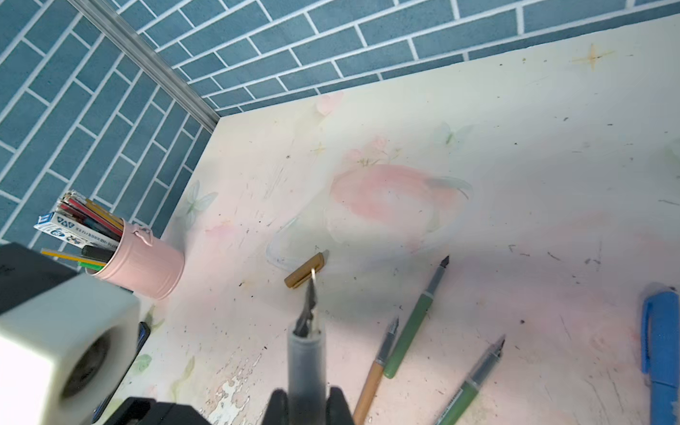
How much extra distance from the camera does the spot at pixel (309, 135) have compared with the spot at pixel (523, 0)?
=> 14.9 centimetres
camera to the spot at pixel (591, 257) longer than camera to the spot at pixel (83, 199)? Return a boolean.
=> False
Is the spot at pixel (406, 176) nearer the camera than the spot at pixel (285, 62) is? Return a boolean.
=> True
the depth at the spot at pixel (295, 309)?
=> 38.7 centimetres
